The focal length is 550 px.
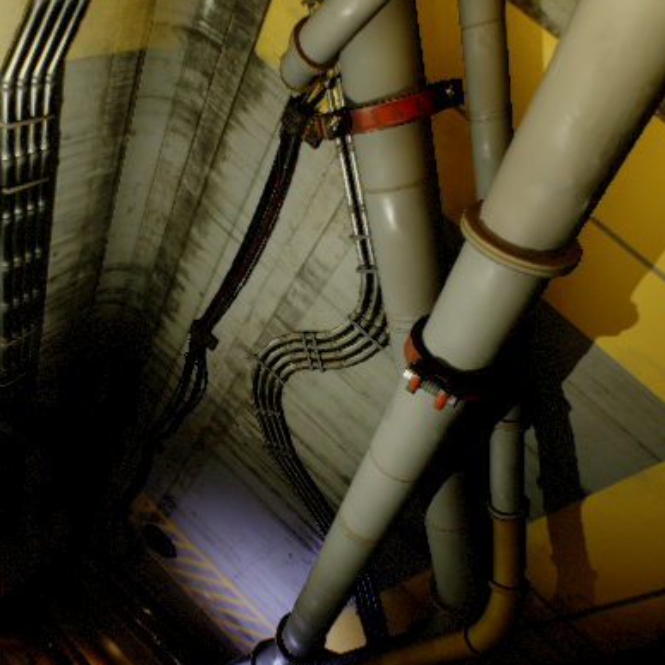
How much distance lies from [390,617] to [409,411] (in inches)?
194

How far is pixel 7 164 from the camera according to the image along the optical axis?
4.01 metres

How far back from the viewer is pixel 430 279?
3.86m

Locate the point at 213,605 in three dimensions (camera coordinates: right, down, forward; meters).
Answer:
(-2.39, 5.46, 10.68)

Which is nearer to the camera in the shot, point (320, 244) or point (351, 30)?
point (351, 30)

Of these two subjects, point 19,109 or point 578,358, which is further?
point 578,358

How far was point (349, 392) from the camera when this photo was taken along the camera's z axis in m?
5.75

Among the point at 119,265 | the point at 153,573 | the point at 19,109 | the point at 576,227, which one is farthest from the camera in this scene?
the point at 153,573

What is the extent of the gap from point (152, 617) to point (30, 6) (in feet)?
44.7

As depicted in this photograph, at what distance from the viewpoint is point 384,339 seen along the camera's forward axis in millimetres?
5061

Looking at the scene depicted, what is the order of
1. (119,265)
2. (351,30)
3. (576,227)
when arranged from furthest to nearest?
1. (119,265)
2. (351,30)
3. (576,227)

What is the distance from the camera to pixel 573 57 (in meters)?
2.37

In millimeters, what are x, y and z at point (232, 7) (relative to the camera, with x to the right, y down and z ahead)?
(-803, -2556, 4373)

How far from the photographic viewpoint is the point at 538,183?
2.64 meters

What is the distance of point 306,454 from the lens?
666 cm

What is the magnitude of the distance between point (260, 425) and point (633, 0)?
5.55 meters

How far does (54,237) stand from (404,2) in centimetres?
386

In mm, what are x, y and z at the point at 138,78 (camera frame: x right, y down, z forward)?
(-1674, -2164, 4664)

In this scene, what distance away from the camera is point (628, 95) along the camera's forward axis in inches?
91.9

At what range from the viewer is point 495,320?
123 inches

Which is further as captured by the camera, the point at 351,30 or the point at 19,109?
the point at 19,109

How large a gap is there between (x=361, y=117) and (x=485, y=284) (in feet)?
4.19

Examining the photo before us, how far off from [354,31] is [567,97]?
4.31ft
